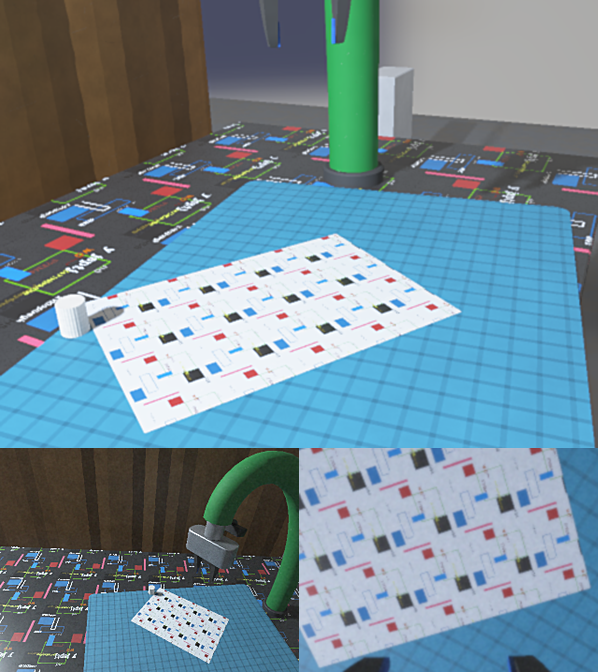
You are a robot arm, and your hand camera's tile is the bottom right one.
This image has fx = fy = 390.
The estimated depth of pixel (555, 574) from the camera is 14.8 in.
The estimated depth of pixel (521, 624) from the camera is 15.5 in.
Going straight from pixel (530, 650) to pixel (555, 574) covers 3.4 in.
